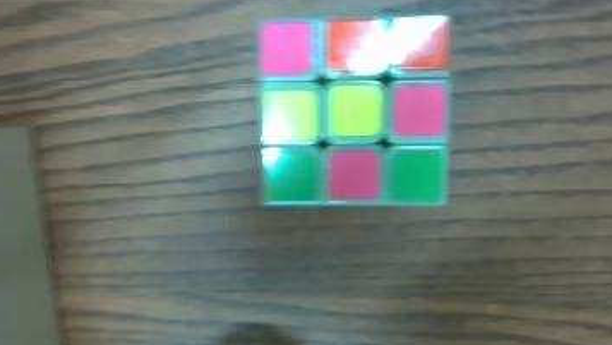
the spot at <580, 42> range from camera ... 0.21 m
range the spot at <258, 290> to the spot at <256, 33> ... 0.10 m
the spot at <486, 232> camera distance ... 0.22 m
Distance (the spot at <21, 210>, the spot at <249, 174>) ... 0.09 m
the spot at <580, 42> distance from the spot at <573, 342> ... 0.12 m
